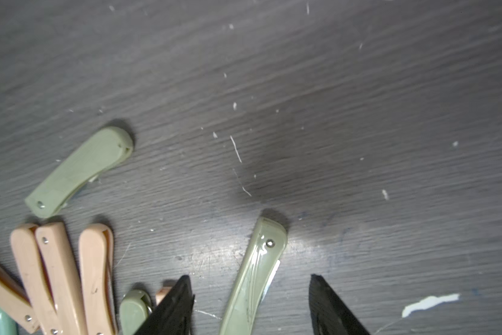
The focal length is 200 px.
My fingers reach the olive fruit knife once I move 0.4 centimeters left, 4.2 centimeters down and 3.0 centimeters forward.
